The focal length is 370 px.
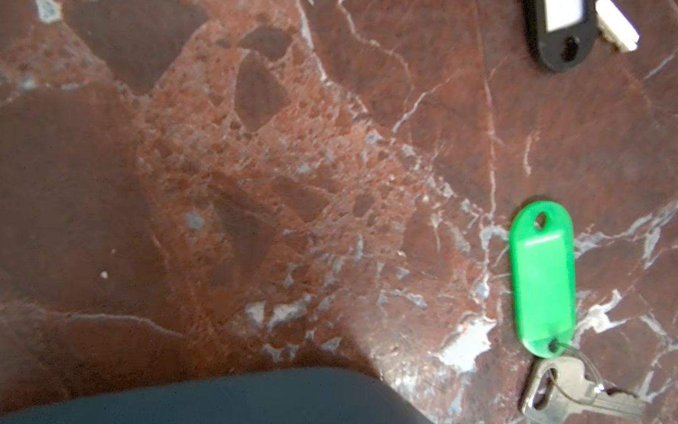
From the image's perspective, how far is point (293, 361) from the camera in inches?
4.25

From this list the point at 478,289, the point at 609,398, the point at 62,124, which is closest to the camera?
the point at 62,124

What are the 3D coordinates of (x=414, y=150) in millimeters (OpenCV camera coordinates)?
(21, -17, 116)

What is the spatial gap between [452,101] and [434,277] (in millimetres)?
50

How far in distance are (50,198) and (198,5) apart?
59 millimetres

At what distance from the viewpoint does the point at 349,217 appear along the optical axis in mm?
110

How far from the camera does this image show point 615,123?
141mm

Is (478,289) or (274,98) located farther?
(478,289)

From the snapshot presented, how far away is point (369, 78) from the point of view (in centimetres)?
10.8

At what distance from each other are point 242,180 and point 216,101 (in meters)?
0.020

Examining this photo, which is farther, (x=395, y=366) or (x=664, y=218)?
(x=664, y=218)

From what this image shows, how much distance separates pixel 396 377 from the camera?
12.1 centimetres

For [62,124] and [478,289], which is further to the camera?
[478,289]

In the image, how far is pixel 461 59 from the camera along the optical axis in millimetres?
118

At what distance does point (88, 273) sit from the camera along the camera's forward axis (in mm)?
85

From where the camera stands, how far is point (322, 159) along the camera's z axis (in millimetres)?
106

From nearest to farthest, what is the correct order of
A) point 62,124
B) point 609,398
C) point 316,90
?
point 62,124 → point 316,90 → point 609,398

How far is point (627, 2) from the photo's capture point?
13.8 centimetres

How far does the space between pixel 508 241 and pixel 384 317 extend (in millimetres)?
47

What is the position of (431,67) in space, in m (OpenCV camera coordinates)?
(0.025, -0.039, 0.115)

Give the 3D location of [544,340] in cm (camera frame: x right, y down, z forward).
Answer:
(6.6, 4.0, 13.6)

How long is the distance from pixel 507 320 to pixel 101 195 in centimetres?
13.1
